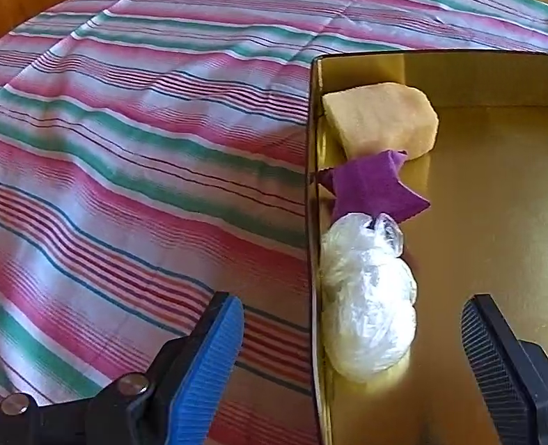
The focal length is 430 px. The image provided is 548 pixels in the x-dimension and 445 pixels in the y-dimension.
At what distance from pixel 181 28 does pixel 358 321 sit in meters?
0.405

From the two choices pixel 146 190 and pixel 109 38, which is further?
pixel 109 38

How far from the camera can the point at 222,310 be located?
0.363ft

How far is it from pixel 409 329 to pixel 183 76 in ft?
0.992

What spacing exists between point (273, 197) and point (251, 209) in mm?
17

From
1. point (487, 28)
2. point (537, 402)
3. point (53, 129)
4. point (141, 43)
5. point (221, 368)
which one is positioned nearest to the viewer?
point (537, 402)

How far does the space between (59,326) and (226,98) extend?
21.7 cm

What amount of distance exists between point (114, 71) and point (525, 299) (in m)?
0.412

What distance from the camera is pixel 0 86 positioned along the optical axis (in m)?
0.428

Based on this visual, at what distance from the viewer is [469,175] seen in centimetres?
25.8

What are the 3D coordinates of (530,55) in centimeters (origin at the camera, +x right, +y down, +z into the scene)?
(18.9, -12.4, 25.9)

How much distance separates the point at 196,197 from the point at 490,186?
19.3cm

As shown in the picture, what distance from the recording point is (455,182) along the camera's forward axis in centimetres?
25.6

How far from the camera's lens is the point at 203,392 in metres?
0.092

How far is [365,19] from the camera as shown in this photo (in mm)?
412

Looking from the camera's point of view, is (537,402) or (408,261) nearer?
(537,402)

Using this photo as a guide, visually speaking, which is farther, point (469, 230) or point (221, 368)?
point (469, 230)

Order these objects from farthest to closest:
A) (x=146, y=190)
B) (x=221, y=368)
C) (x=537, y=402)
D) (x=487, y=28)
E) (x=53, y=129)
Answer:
(x=487, y=28), (x=53, y=129), (x=146, y=190), (x=221, y=368), (x=537, y=402)

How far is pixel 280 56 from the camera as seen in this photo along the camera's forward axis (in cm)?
37.5

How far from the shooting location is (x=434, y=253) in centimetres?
22.7

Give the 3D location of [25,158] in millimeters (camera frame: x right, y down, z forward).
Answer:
(-219, -49, 325)

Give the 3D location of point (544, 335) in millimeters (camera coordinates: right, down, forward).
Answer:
(137, 63, 185)

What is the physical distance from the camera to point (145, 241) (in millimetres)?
261
